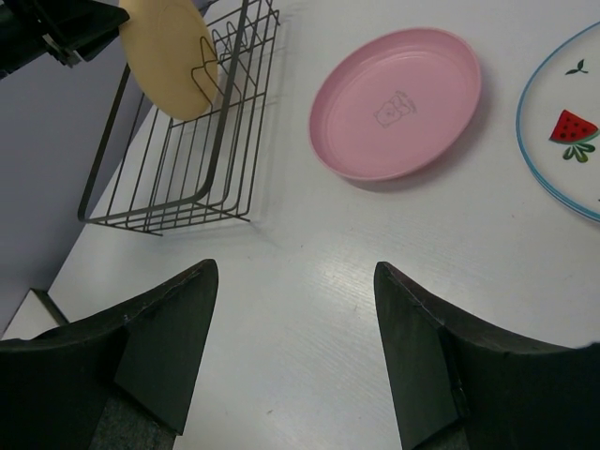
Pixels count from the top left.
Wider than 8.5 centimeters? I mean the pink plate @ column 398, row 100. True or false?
True.
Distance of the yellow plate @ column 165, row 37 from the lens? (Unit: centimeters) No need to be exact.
48 centimeters.
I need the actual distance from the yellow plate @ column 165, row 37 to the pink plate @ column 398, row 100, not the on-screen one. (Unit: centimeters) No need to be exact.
31 centimeters.
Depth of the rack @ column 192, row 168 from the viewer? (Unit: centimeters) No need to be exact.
60 centimeters.
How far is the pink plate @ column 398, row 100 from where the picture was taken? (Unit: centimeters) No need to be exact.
43 centimeters.
